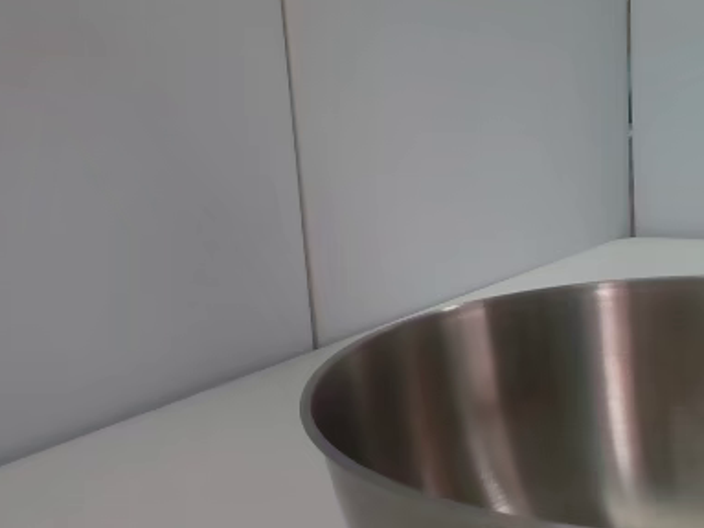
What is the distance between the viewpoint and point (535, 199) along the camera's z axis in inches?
34.07

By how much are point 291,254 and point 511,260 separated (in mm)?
231

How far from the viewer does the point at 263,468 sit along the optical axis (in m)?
0.51

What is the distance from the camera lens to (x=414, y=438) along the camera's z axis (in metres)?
0.37

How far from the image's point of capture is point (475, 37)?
795mm

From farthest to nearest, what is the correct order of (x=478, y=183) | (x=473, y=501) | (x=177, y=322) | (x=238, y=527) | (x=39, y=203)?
1. (x=478, y=183)
2. (x=177, y=322)
3. (x=39, y=203)
4. (x=238, y=527)
5. (x=473, y=501)

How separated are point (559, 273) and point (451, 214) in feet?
0.38

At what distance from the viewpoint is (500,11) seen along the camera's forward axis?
0.81 metres

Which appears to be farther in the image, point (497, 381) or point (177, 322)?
point (177, 322)

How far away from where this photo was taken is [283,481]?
1.604 feet

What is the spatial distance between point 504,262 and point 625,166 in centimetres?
18.9

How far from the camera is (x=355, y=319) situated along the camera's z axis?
72.4cm

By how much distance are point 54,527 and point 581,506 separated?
0.22m

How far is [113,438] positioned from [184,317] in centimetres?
8.4

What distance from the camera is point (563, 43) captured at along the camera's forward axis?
87.5cm

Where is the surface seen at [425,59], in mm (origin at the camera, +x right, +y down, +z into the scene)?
(49, -136, 756)

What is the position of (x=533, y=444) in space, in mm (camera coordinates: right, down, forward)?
(66, 66, 402)

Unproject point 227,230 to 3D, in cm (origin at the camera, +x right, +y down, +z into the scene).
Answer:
(-7.1, -1.9, 64.1)

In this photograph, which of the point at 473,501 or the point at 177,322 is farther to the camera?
the point at 177,322

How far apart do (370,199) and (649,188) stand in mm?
340

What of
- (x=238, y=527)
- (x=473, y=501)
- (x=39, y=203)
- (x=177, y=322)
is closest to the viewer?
(x=473, y=501)

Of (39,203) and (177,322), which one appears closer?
(39,203)

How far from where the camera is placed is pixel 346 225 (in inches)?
28.03
